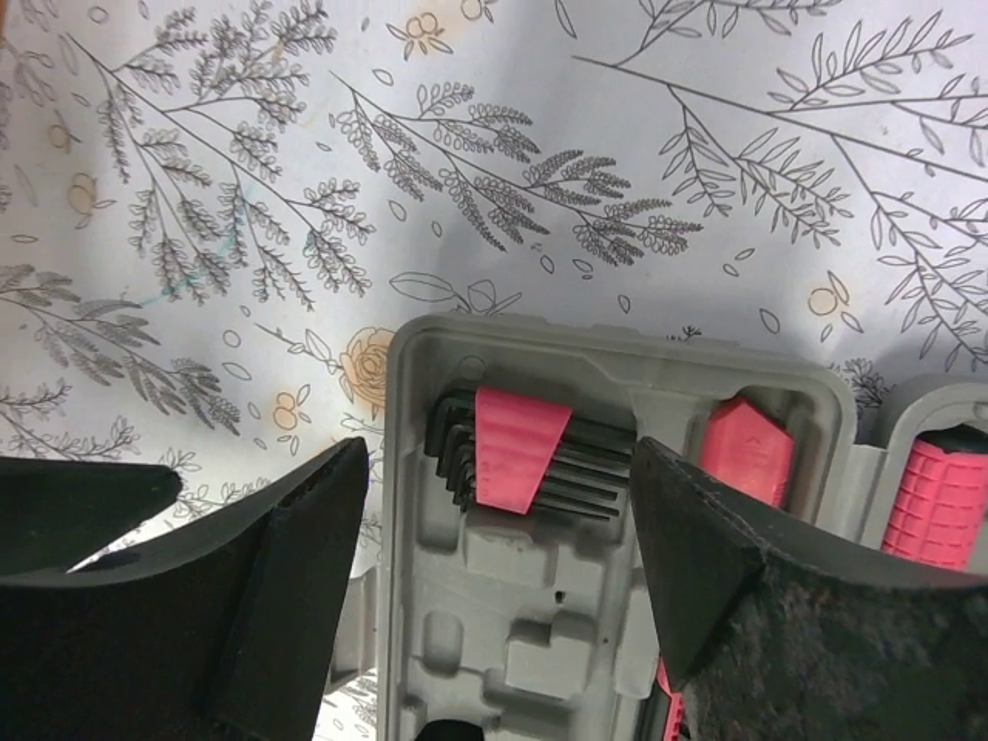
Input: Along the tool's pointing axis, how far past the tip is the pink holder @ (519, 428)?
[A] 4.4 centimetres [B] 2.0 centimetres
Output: B
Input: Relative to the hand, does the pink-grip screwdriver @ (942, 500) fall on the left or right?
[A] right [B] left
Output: A
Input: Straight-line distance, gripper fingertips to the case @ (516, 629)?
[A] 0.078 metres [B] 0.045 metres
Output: A
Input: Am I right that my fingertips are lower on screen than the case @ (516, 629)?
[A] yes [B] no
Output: B
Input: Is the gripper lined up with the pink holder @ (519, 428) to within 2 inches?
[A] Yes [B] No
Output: A
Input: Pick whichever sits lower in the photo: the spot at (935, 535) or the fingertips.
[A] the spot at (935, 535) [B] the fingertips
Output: A
